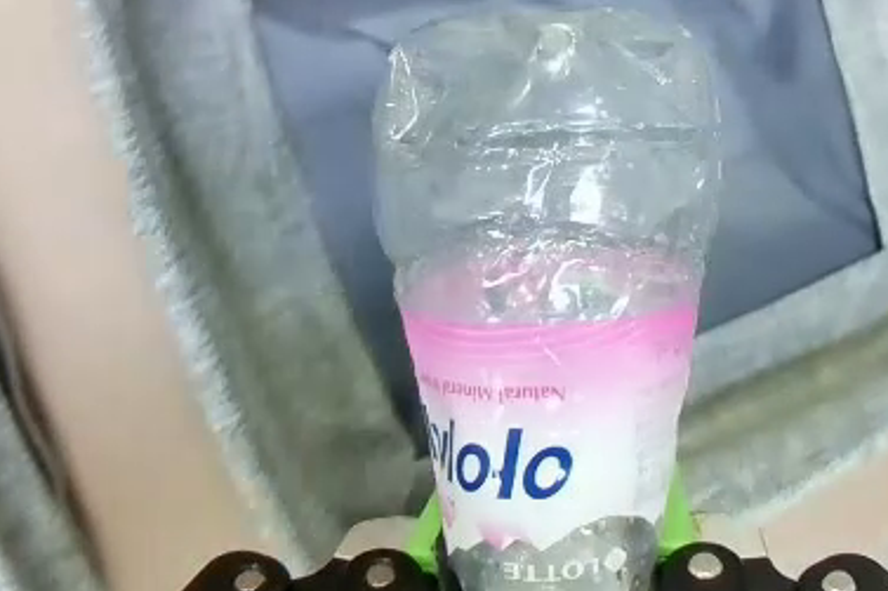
Assuming the bottle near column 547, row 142 stays put, should the pink label be carried down or up in the picture to reach it?
Options: up | down
Answer: up
Is the pink label more than 51 millimetres wide from edge to edge?
Options: Yes | No
Answer: No
